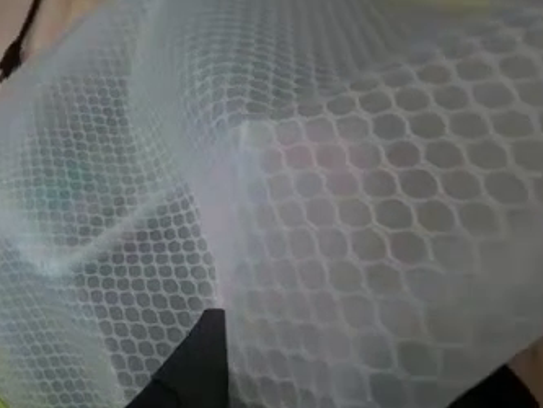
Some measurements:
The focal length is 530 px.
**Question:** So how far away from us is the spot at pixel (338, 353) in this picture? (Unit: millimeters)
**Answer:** About 80 mm.

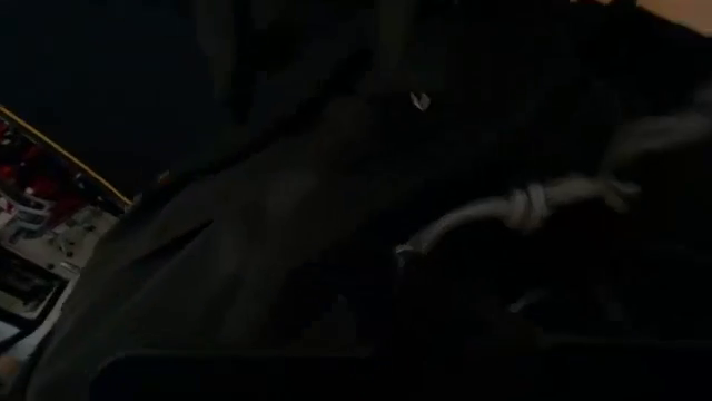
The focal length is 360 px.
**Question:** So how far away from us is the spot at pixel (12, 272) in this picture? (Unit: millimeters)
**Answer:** About 2914 mm.

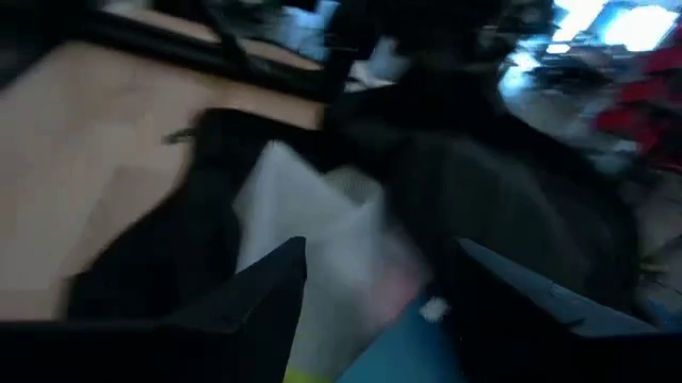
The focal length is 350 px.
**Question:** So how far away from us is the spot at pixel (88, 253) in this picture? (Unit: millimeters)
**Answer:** About 250 mm.

